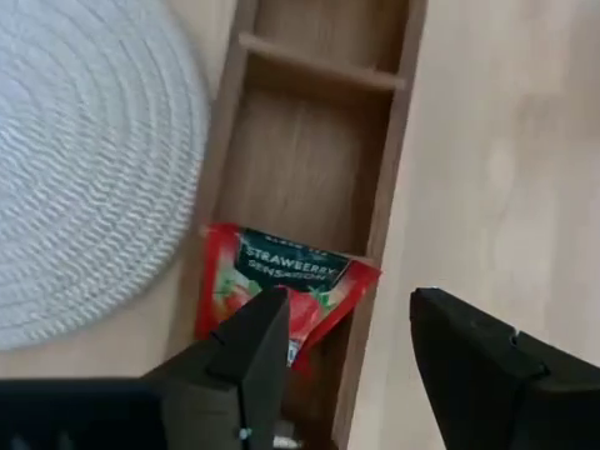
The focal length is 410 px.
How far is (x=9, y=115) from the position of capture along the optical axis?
0.177m

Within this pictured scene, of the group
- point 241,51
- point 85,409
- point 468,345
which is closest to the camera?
point 85,409

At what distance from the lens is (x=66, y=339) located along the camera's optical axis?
0.184 meters

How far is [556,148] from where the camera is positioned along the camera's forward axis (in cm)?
22.2

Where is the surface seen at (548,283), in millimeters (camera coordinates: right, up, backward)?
(139, -33, -221)

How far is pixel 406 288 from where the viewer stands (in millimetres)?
209

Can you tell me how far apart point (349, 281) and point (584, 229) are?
0.168 metres

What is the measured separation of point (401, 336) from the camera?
0.682ft

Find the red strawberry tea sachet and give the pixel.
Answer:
(300, 266)

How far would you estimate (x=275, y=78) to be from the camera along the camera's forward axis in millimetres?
177

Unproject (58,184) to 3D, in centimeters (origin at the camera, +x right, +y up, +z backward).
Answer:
(-10.7, 1.8, -18.0)

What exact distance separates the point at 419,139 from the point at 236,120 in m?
0.094

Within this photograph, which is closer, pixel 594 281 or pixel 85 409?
pixel 85 409

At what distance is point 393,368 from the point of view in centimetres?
20.7

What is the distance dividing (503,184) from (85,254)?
0.213 meters

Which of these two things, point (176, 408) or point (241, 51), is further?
point (241, 51)

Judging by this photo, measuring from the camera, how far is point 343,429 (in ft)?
0.512

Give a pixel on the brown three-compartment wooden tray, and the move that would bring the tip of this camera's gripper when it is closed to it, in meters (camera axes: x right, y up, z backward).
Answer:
(321,163), offset (-0.003, 0.049, -0.090)

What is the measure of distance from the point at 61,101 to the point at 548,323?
0.271 m
